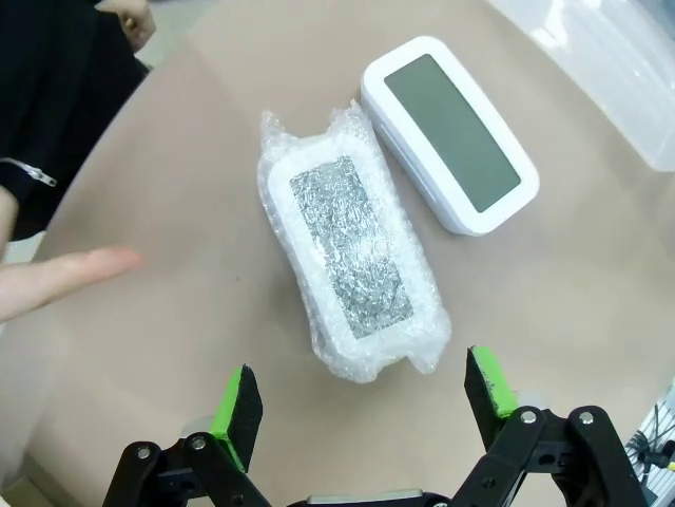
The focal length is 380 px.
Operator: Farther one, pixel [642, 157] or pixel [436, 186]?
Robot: pixel [642, 157]
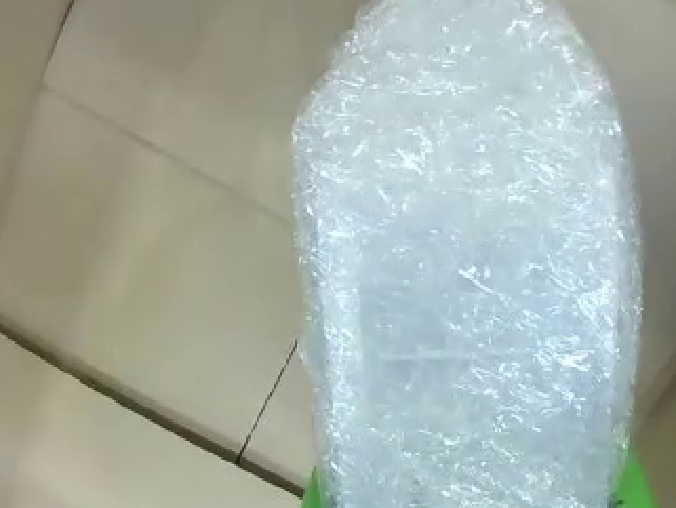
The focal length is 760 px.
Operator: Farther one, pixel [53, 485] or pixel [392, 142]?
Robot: pixel [53, 485]
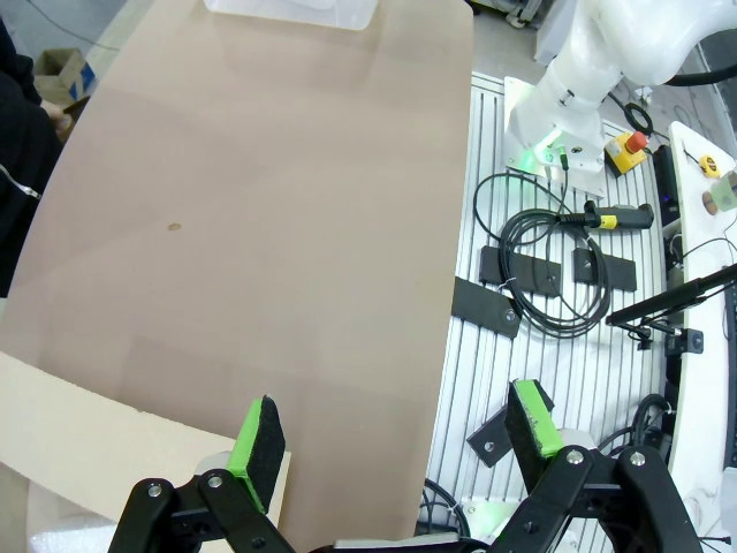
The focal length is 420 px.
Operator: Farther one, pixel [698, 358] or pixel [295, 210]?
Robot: pixel [698, 358]
